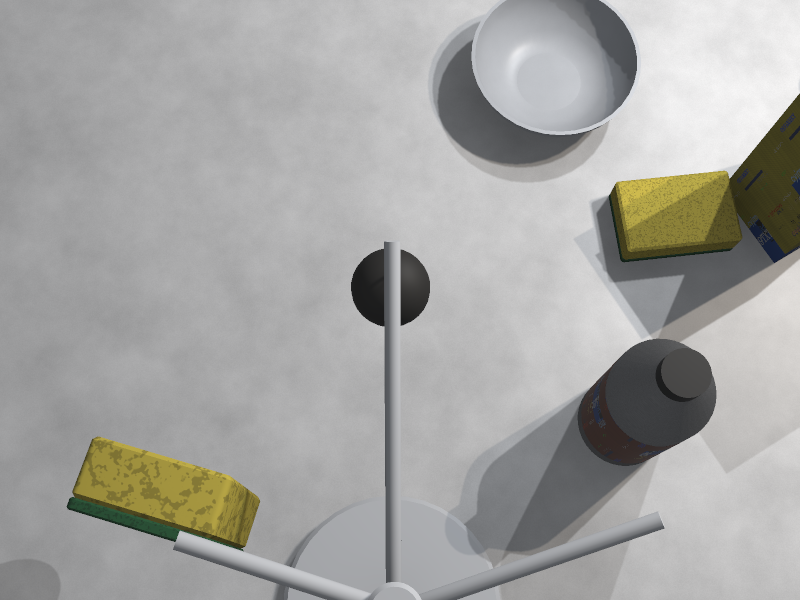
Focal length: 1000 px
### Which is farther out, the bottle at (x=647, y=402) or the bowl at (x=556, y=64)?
the bowl

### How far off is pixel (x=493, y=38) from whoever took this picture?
~818 mm

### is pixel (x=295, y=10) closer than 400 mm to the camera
no

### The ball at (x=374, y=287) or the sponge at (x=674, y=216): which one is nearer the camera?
the ball

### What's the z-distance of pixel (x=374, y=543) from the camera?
~710 mm

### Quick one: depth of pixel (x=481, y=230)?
~793 mm

